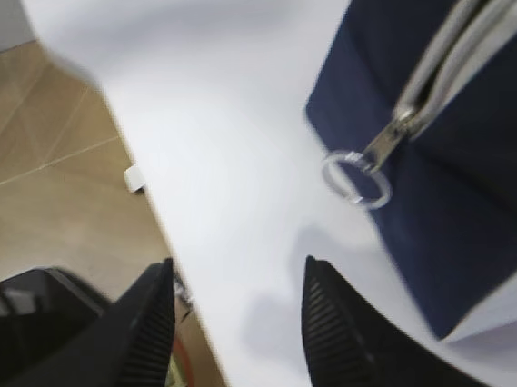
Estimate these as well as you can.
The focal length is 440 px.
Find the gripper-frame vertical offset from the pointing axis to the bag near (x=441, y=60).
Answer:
The bag near (x=441, y=60) is 56 mm up.
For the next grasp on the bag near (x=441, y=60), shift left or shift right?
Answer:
Right.
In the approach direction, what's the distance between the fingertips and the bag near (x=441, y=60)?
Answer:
The bag near (x=441, y=60) is 25 mm ahead.
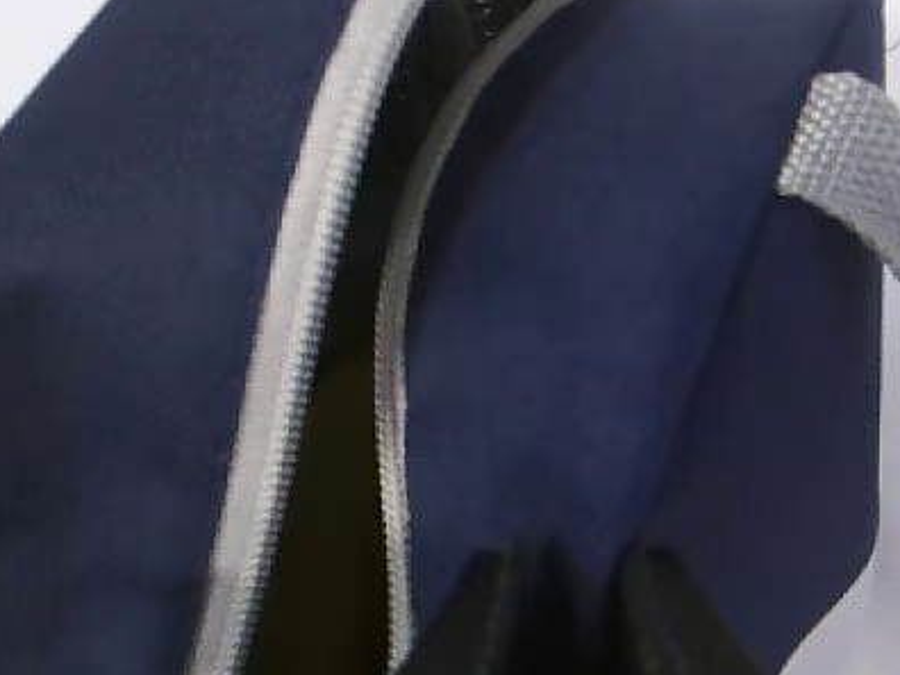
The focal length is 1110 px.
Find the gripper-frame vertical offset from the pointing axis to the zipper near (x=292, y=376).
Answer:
The zipper near (x=292, y=376) is 24 mm up.
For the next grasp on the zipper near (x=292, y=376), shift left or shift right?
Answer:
Left.
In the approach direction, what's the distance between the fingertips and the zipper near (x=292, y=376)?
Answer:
The zipper near (x=292, y=376) is 12 mm ahead.
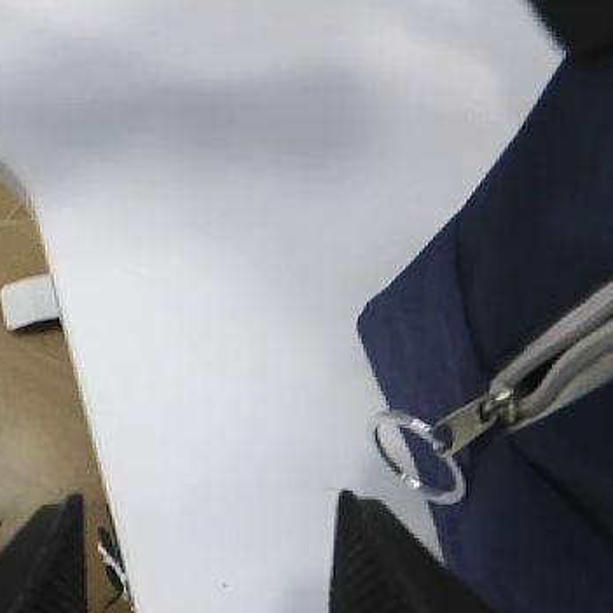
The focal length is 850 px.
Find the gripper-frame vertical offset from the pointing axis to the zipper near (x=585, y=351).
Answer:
The zipper near (x=585, y=351) is 13 mm up.
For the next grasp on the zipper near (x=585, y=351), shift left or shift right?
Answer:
Right.
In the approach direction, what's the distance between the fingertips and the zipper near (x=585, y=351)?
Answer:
The zipper near (x=585, y=351) is 39 mm ahead.
